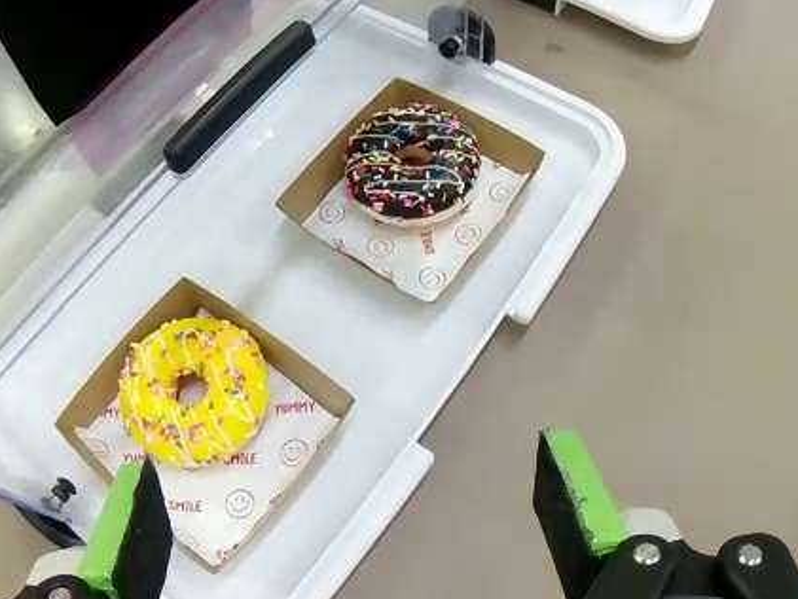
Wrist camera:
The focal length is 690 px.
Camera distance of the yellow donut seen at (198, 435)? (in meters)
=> 0.385 meters
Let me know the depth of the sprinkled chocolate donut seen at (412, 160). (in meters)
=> 0.458 meters
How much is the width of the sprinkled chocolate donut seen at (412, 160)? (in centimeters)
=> 9.1 centimeters
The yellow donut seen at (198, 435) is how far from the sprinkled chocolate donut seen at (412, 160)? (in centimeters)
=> 22.6 centimeters
